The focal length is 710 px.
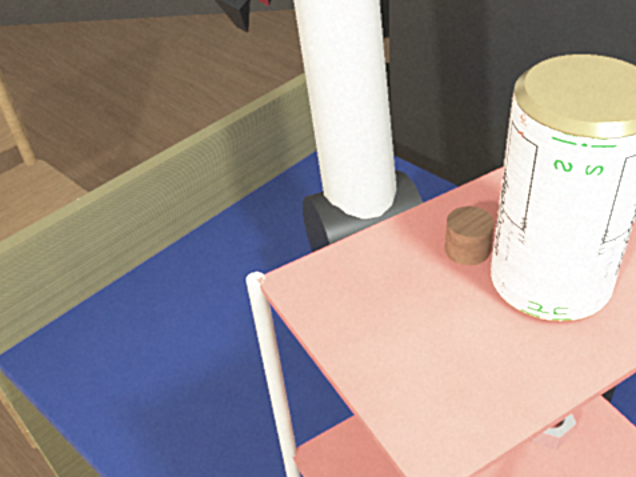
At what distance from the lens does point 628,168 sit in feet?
0.971

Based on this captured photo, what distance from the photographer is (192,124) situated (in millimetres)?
2817

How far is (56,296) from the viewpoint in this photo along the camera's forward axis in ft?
2.951

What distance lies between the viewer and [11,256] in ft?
2.720

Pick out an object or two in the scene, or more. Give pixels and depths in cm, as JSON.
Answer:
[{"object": "can", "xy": [574, 181], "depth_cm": 30.1}, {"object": "cylinder", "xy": [468, 235], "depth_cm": 38.7}]

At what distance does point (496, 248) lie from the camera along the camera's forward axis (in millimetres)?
368

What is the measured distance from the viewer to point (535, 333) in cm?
36.0

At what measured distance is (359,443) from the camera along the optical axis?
529mm
